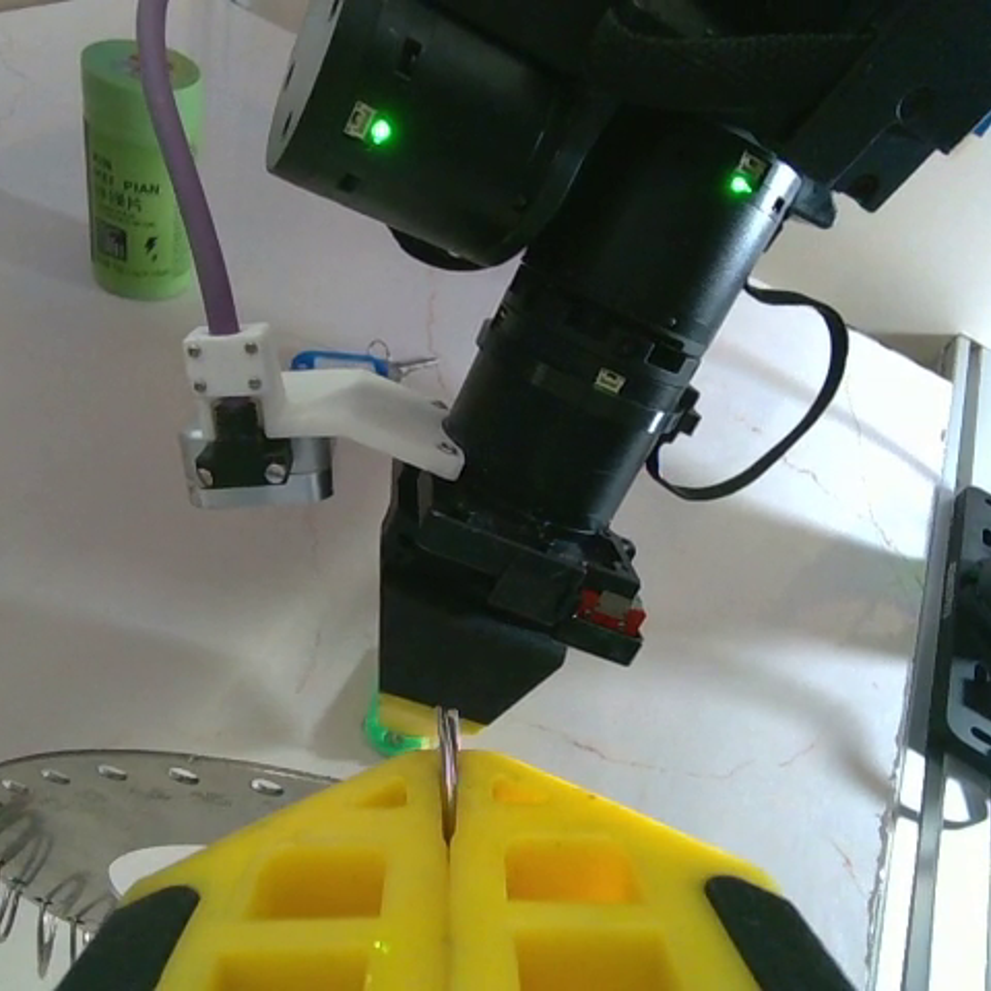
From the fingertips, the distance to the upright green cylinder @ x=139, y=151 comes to 0.342 m.
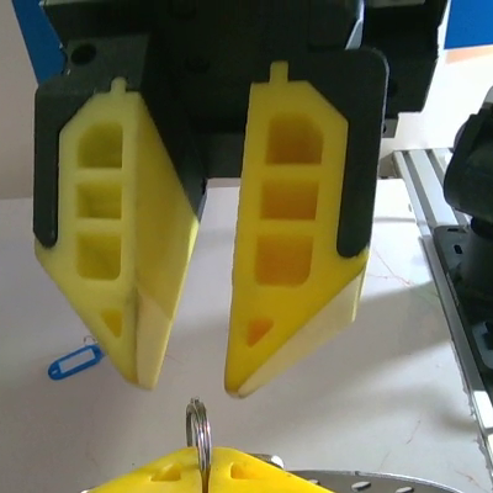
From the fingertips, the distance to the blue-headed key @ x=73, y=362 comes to 0.343 m.
